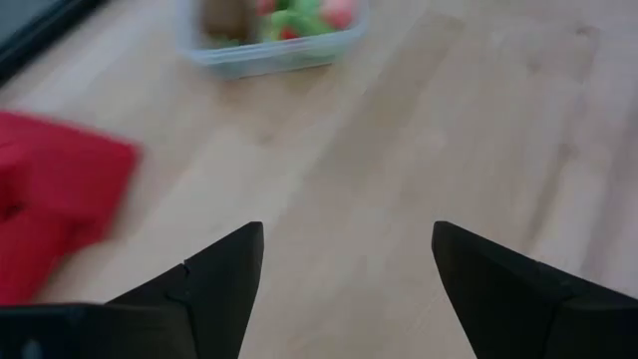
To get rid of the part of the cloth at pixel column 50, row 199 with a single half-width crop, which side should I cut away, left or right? left
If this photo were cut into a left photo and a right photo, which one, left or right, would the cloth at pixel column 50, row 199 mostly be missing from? right
